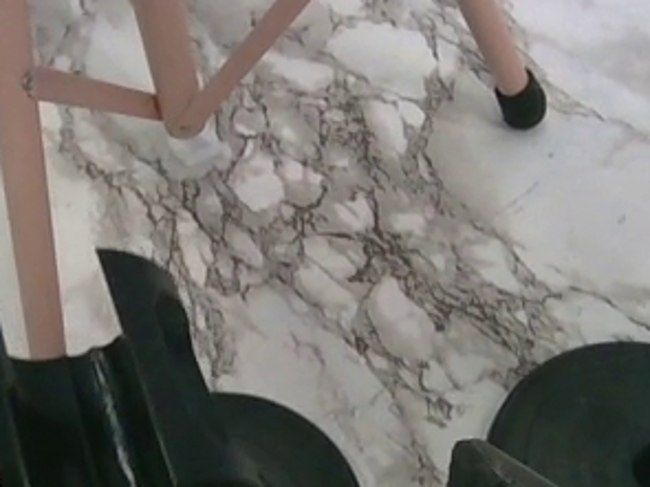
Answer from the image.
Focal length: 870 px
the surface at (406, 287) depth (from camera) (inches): 14.6
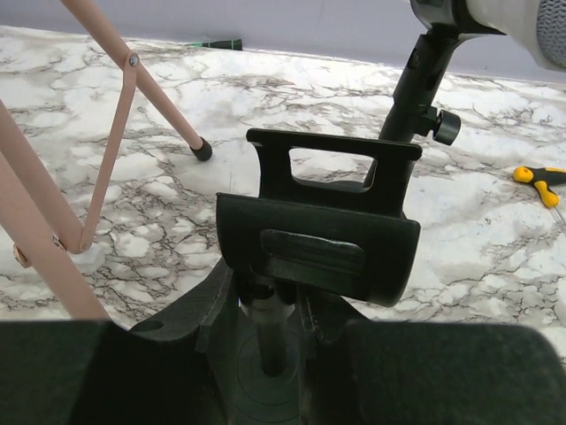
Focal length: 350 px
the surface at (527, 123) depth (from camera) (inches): 19.1
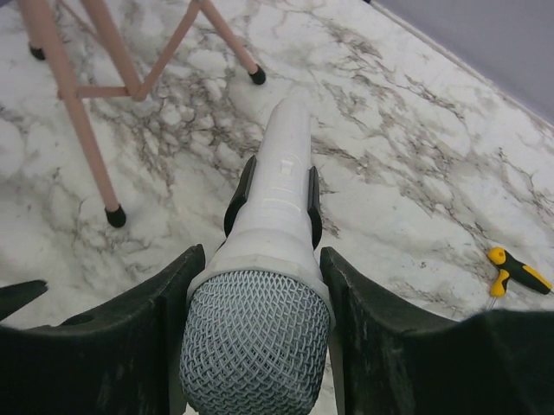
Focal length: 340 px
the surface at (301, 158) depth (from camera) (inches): 6.6
